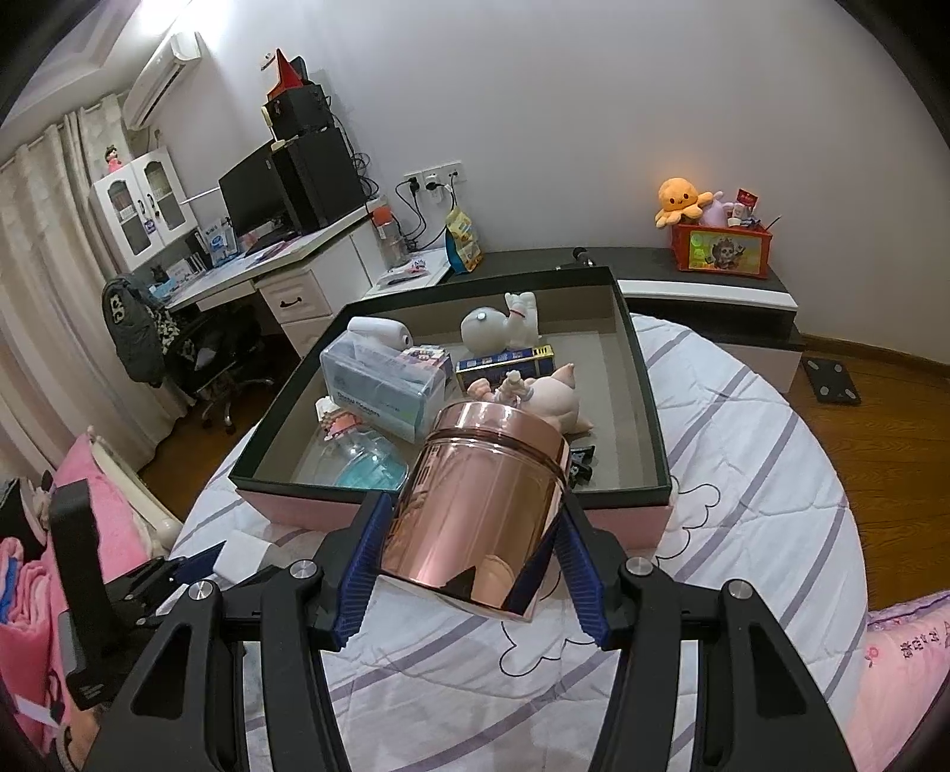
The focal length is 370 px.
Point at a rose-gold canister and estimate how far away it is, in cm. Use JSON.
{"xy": [483, 492], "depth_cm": 9.4}
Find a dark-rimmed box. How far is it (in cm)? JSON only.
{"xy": [582, 306], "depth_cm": 32.3}
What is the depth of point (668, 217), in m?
0.882
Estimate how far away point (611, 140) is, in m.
0.906
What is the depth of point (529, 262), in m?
1.216
